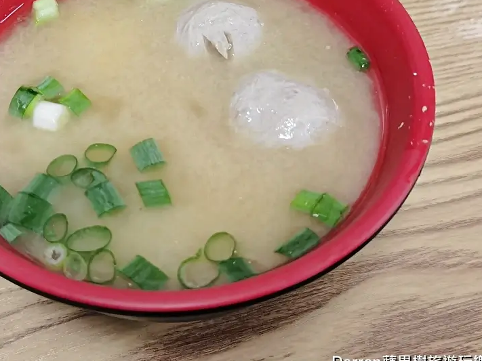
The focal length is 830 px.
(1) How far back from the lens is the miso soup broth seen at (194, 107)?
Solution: 23.5 centimetres.
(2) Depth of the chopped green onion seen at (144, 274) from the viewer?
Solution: About 20.1 centimetres from the camera.
